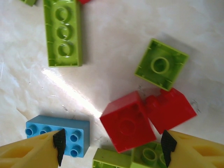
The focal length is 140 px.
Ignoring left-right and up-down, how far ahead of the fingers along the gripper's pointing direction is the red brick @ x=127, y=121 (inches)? ~0.5 inches.
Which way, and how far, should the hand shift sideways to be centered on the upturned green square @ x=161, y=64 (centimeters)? Right 4.2 centimeters.
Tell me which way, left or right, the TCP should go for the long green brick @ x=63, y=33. Left.
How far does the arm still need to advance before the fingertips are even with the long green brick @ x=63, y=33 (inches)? ~2.9 inches.
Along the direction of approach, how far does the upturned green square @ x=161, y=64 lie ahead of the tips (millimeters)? ~45 millimeters.
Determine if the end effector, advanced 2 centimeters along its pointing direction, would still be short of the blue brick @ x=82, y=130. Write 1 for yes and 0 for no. 1
